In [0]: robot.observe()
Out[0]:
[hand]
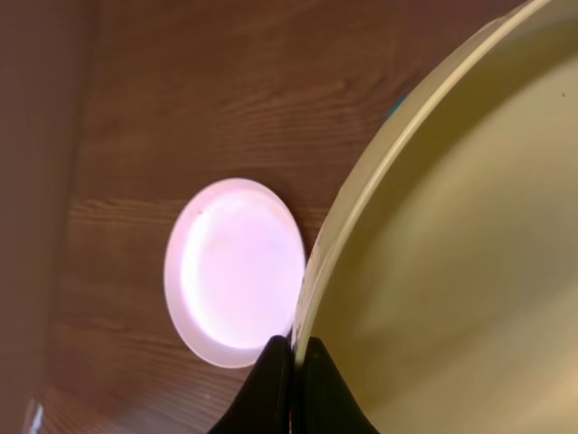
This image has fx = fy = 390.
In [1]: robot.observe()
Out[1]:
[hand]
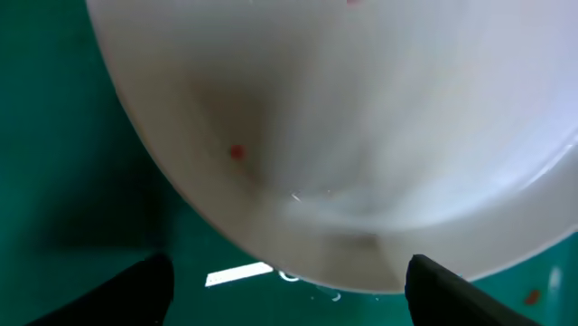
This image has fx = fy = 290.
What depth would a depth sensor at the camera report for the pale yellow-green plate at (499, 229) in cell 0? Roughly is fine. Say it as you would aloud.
one hundred twenty-two millimetres
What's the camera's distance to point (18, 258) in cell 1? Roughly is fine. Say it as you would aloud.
ninety-eight millimetres
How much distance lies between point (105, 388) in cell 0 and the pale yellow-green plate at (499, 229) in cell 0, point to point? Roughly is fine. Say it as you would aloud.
five hundred forty-one millimetres
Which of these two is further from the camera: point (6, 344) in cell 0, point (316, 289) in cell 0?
point (6, 344) in cell 0
